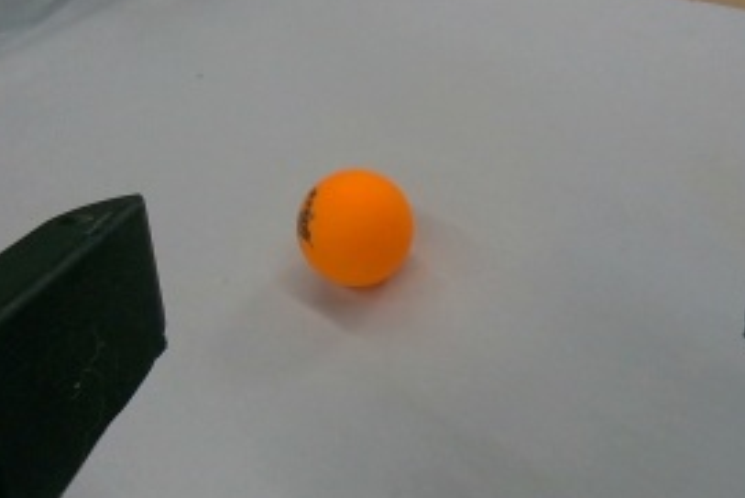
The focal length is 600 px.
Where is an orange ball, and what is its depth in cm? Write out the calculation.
Pixel: (358, 226)
Edges: (356, 171), (356, 287)
Apparent size = 287 − 171 = 116 px
Actual size ≈ 3.9 cm
Distance = focal length × actual size / apparent size = 600 × 3.9 / 116 = 20.2 cm
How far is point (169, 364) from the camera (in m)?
0.20
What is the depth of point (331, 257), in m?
0.20
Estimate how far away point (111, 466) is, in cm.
17.3
